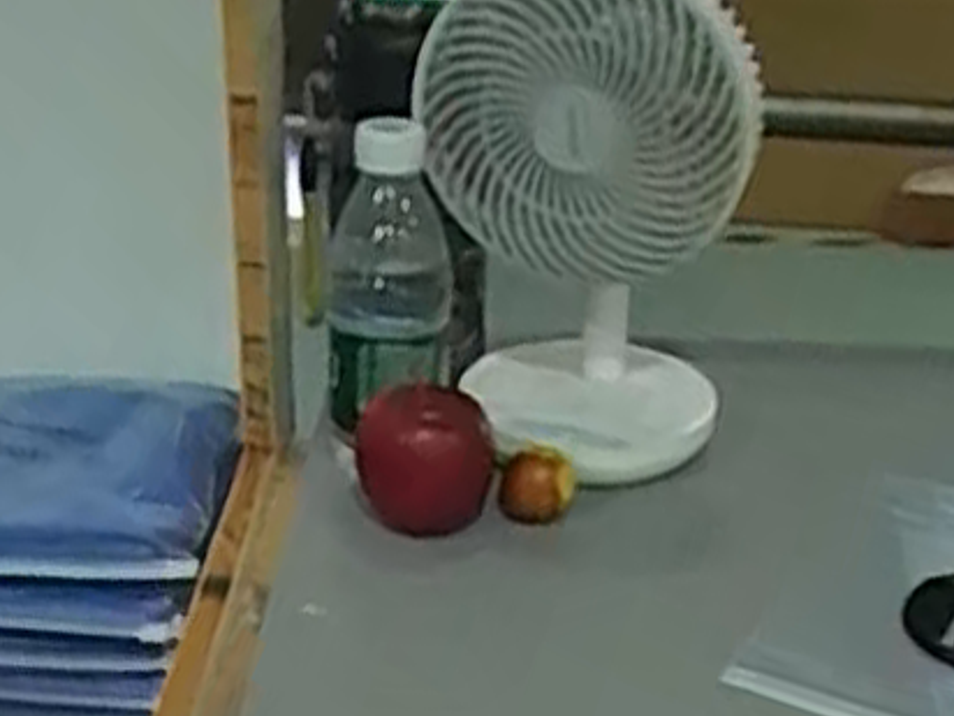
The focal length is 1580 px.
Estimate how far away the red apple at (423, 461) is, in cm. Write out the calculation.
Edge pixels: (423, 383), (423, 537)
True size ≈ 7.2 cm
Size in the image = 537 - 383 = 154 px
Distance = focal length × true size / size in the image = 1580 × 7.2 / 154 = 73.9 cm
